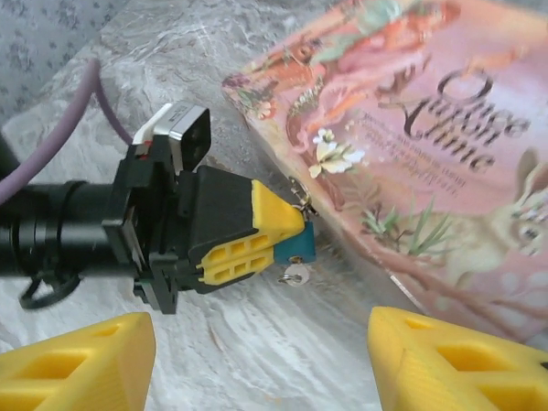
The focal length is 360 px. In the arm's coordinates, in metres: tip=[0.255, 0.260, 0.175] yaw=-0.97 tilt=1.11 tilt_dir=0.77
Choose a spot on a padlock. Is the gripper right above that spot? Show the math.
Padlock: pixel (302, 243)
Where the gripper would land: (350, 397)
Error right in the image ~ -0.008 m
Error up in the image ~ 0.077 m
Image right, in the arm's axes = (cos(yaw), sin(yaw)) = (cos(-0.97), sin(-0.97)) = (0.565, -0.825)
Image up, in the arm's axes = (-sin(yaw), cos(yaw)) = (0.825, 0.565)
Move = error right * image right + error up * image up = -0.008 * (0.565, -0.825) + 0.077 * (0.825, 0.565) = (0.059, 0.050) m
Goal = tip + move = (0.255, 0.260) + (0.059, 0.050) = (0.314, 0.310) m
Length of the move = sqrt(0.059**2 + 0.050**2) = 0.077 m
Lined up (within 0.02 m)? 0.077 >= 0.02, so no
